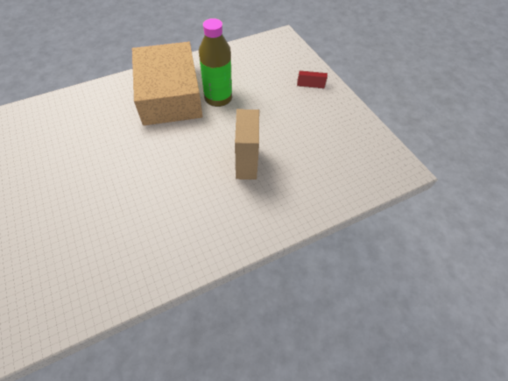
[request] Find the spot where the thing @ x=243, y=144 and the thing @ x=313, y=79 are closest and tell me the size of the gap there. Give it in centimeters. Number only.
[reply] 18.4
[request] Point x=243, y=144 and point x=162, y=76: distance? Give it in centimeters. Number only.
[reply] 23.6
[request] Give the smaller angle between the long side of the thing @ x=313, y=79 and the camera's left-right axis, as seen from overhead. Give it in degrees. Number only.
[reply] 7
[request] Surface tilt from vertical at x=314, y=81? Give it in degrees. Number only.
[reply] 0
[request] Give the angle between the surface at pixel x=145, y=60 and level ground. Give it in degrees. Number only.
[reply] 0
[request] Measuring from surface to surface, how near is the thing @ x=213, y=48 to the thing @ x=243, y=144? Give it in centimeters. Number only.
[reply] 10.9
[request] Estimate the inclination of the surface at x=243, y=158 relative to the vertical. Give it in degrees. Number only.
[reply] 0
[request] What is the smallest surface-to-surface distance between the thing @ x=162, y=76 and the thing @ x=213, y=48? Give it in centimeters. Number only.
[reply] 0.9
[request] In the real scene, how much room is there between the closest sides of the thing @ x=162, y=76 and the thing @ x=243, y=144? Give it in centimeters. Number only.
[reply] 9.8
